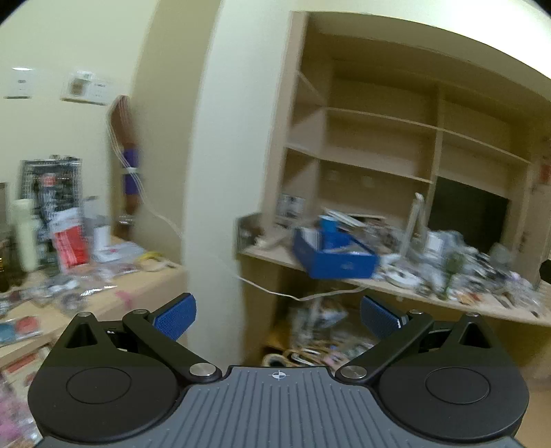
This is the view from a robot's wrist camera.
### Please tell me whether the cluttered desk at column 406, row 288 or point column 237, row 343 is farther from the camera.
Point column 237, row 343, it's more distant.

### How far off is point column 463, row 328 from whoever took this picture (mm)? No need to be exact.
I'd say 69 mm.

### Which has more distance from the camera: point column 305, row 392 or point column 434, row 56?
It would be point column 434, row 56.

### What's the camera depth reading for point column 114, row 178 (mm)? No need to be exact.
Somewhere near 720 mm.

### distance camera point column 142, row 340
In mm, please. No need to be exact.
Roughly 71 mm from the viewpoint.

